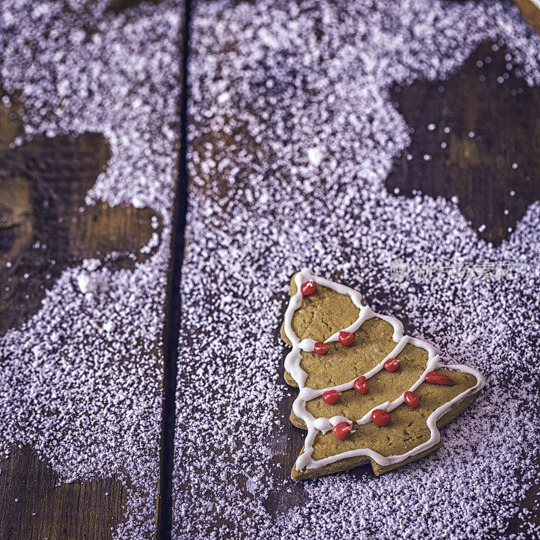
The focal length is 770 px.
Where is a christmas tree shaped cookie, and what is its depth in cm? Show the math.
Pixel: (364, 383)
Edges: (289, 291), (425, 453)
Apparent span = √((425 - 289)² + (453 - 291)²) = 212 px
True span ≈ 8.2 cm
Distance = focal length · true span / apparent span = 770 · 8.2 / 212 = 29.8 cm
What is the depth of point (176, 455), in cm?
30.4
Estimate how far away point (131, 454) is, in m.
0.305
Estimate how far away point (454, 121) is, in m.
0.350
